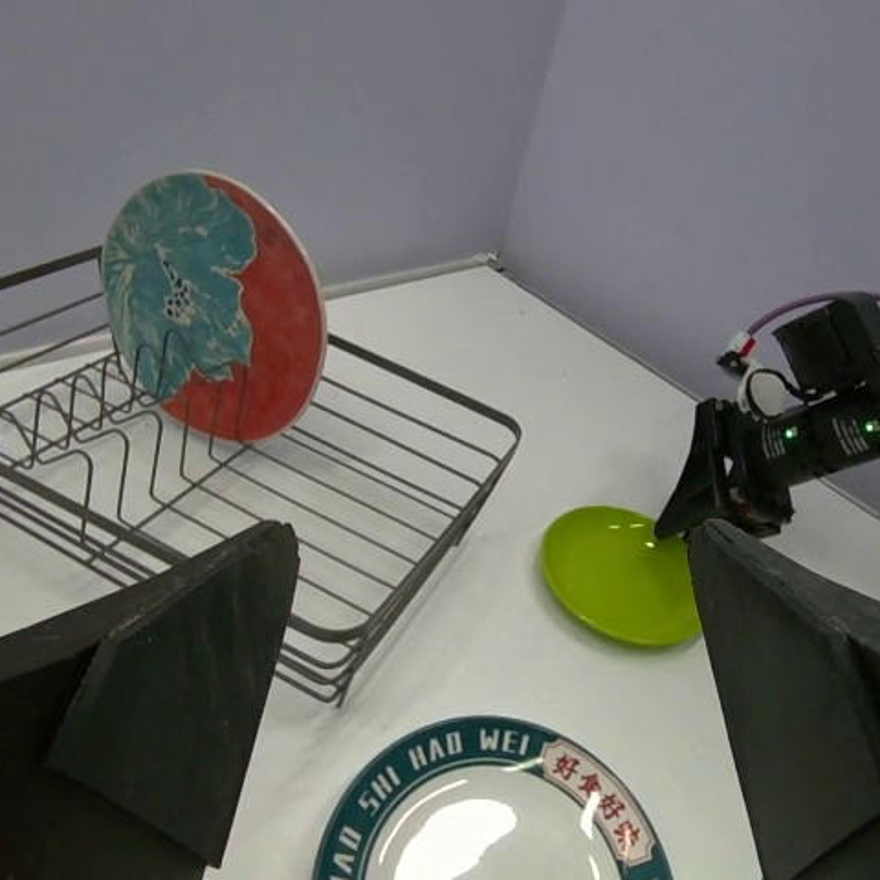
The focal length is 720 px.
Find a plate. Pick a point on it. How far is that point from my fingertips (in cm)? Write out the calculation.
Where the fingertips would meet: at (492, 528), depth ≈ 14.9 cm
Plate: at (481, 796), depth ≈ 43.8 cm
Ahead = object depth - fingertip depth = 43.8 - 14.9 = 28.9 cm
Right of the fingertips ≈ -1.8 cm
Down from the fingertips ≈ 19.6 cm
Straight-line distance = √(ahead² + right² + down²) = √(28.9² + (-1.8)² + 19.6²) = 35.0 cm
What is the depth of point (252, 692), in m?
0.126
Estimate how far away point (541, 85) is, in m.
0.965
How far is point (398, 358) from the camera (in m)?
0.797
